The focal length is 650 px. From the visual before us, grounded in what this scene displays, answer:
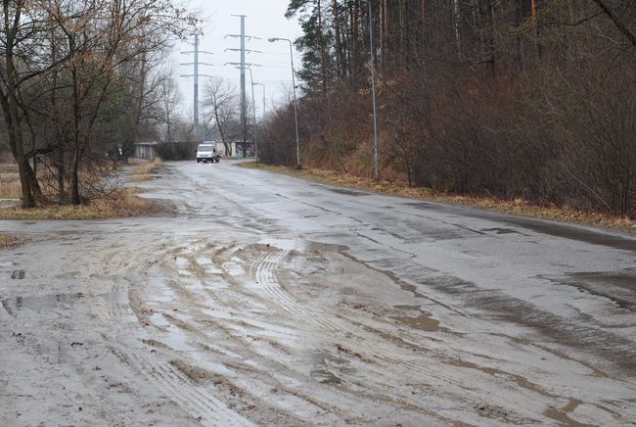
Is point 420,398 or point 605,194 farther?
point 605,194

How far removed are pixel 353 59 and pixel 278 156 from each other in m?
12.6

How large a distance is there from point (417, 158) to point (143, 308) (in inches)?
897

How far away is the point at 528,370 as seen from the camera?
544 centimetres

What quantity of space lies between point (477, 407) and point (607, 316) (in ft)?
11.0

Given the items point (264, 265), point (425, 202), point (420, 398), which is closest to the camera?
point (420, 398)

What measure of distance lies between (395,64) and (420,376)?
3461cm

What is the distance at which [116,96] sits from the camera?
34469 mm

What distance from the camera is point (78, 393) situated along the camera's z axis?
4.89 metres

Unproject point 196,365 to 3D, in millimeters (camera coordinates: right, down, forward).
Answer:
(-1036, 1294, 5539)

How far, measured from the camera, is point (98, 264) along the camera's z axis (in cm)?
1092

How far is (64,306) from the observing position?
311 inches

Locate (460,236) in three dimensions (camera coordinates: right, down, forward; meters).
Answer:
(3.03, 0.49, 13.85)

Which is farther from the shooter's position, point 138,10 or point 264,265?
point 138,10

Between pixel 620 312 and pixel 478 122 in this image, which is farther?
pixel 478 122

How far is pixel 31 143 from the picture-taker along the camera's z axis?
73.6 feet

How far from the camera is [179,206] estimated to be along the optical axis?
23.0 metres

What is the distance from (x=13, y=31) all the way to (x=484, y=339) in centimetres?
1826

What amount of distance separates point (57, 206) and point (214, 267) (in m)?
13.0

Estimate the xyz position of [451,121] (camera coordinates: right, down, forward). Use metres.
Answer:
(5.25, -3.59, 25.58)

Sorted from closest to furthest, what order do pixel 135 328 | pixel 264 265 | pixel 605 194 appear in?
pixel 135 328
pixel 264 265
pixel 605 194

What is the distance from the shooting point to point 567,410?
4.50 m

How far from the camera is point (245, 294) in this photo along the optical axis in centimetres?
857
